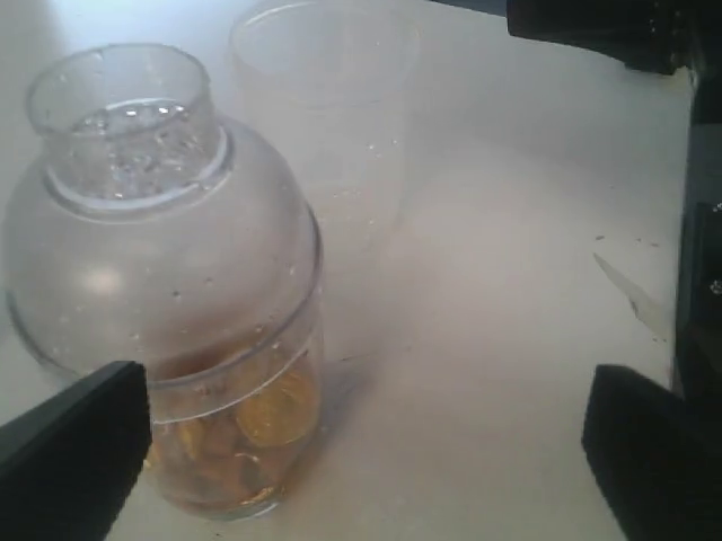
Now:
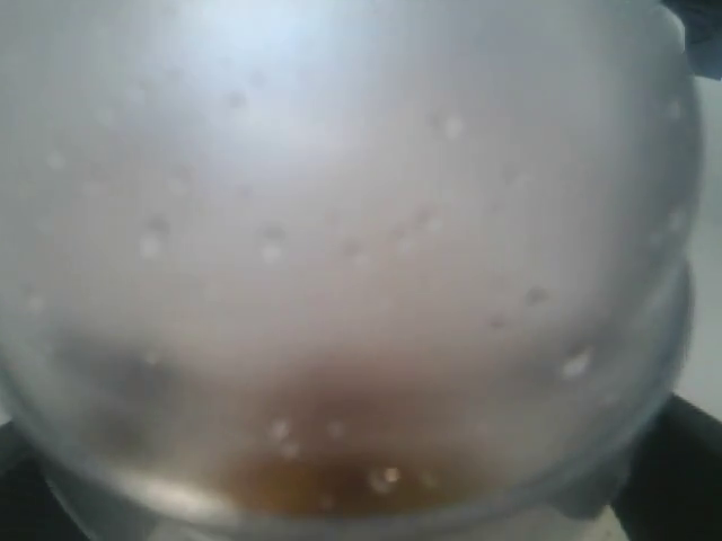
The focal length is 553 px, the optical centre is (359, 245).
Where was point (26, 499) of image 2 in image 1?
on the gripper
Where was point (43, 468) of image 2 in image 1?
on the gripper
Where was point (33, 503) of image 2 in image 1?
on the gripper
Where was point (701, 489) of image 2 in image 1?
on the gripper
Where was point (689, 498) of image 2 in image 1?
on the gripper
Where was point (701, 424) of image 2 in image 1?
on the gripper
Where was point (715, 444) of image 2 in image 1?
on the gripper
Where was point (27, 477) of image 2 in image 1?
on the gripper
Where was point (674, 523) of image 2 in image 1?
on the gripper
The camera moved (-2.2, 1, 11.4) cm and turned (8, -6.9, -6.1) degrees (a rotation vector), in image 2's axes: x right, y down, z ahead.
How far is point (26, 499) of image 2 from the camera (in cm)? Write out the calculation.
In image 1: it moves with the camera, so can't triangulate
Depth by eye ≈ 8.0 cm
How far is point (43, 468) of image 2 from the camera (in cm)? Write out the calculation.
In image 1: it moves with the camera, so can't triangulate
Depth by eye ≈ 8.5 cm
